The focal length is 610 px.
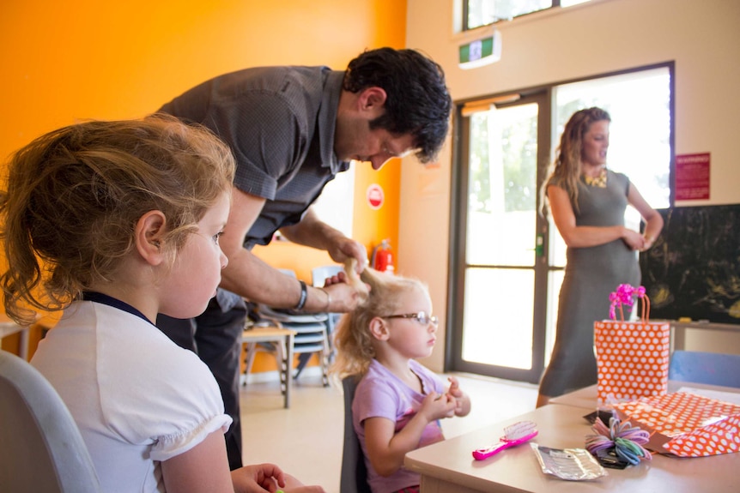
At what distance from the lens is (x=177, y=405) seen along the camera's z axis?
67 cm

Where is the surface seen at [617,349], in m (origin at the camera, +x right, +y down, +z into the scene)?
(0.60, 0.25, 1.47)

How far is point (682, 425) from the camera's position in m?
1.11

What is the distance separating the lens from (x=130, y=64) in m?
4.05

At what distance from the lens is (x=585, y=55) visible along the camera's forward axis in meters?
4.93

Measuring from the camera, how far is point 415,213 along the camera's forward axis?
6.08 metres

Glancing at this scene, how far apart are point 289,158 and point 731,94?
3839 mm

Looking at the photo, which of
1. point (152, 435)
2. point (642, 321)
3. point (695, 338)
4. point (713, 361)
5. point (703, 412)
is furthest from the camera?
point (695, 338)

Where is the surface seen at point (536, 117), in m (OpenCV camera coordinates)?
(1.46, -1.13, 5.32)

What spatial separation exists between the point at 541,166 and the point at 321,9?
2.37 metres

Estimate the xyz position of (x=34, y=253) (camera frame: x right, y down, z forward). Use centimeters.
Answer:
(-45, 1, 81)

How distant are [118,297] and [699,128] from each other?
4.49 meters

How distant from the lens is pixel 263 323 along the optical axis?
4500 millimetres

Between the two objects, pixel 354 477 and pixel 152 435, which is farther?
pixel 354 477

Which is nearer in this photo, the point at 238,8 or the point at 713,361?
the point at 713,361

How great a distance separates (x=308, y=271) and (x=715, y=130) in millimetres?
3265

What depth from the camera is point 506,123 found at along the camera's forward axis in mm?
5566

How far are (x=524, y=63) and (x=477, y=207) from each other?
134 cm

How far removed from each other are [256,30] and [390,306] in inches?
145

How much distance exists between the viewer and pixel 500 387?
5023 millimetres

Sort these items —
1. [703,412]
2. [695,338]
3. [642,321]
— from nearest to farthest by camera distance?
1. [703,412]
2. [642,321]
3. [695,338]

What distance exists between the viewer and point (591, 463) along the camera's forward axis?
956 mm

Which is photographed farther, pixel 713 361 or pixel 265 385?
pixel 265 385
